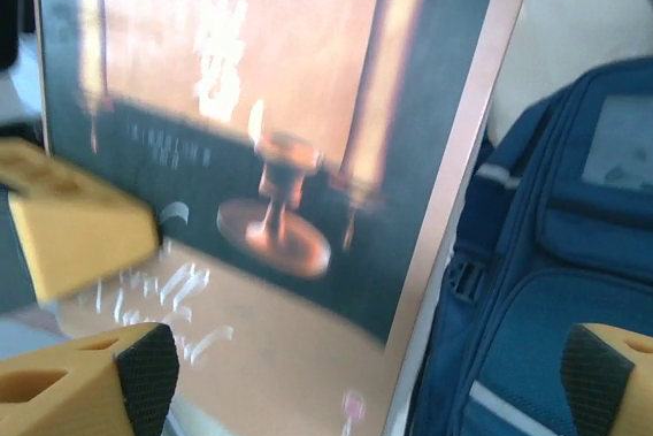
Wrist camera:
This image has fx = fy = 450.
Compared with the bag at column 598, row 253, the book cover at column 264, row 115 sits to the left in the photo.
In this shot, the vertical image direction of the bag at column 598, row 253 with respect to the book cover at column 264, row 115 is down.
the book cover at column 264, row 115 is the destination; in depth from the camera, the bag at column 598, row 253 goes closer
